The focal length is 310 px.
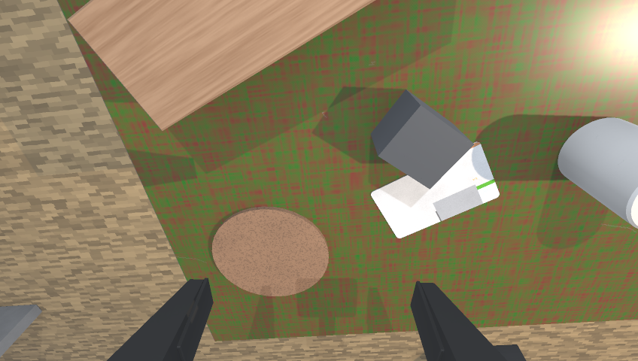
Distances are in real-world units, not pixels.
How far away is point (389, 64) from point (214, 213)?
0.575 ft

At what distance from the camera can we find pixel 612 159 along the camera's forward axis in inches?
7.18

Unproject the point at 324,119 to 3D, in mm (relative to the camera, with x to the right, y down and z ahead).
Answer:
(4, -42, 213)

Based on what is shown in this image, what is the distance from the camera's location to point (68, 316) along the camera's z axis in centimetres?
130.2

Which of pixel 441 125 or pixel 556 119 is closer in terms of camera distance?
pixel 441 125

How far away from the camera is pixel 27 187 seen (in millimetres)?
982

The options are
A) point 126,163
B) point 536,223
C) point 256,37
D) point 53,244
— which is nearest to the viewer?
point 256,37

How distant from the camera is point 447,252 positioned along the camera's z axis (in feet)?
0.889

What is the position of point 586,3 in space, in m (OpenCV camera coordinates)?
(0.152, -0.101, 0.176)

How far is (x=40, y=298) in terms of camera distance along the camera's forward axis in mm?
1250

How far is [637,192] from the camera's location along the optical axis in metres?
0.166

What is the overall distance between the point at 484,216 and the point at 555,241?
2.81 inches

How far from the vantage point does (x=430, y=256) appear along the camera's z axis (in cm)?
27.4

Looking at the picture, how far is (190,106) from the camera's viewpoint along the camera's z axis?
0.158m

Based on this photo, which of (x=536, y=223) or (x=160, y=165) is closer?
(x=160, y=165)

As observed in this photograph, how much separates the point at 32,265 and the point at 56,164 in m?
0.508

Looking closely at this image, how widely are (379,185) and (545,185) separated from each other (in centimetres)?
12.6
